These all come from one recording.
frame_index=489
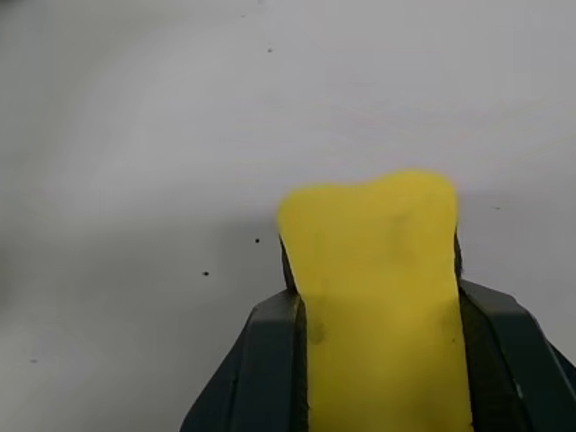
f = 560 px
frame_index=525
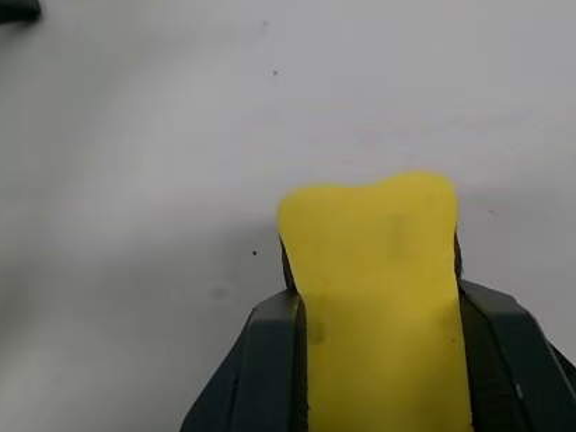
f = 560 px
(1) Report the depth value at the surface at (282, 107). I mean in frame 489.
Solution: approx. 15.3 cm
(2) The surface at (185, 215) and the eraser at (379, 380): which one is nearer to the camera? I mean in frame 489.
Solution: the eraser at (379, 380)
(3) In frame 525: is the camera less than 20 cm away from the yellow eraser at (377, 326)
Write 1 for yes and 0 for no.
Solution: 1
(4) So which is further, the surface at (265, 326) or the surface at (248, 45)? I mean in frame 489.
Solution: the surface at (248, 45)
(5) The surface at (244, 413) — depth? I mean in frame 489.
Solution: approx. 6.4 cm
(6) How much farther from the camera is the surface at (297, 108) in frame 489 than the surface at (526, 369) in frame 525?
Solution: 8.6 cm
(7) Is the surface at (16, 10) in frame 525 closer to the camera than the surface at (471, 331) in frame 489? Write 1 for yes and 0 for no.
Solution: 0
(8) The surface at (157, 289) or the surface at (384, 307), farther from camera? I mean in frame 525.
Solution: the surface at (157, 289)
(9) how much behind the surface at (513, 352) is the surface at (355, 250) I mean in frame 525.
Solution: approx. 2.9 cm
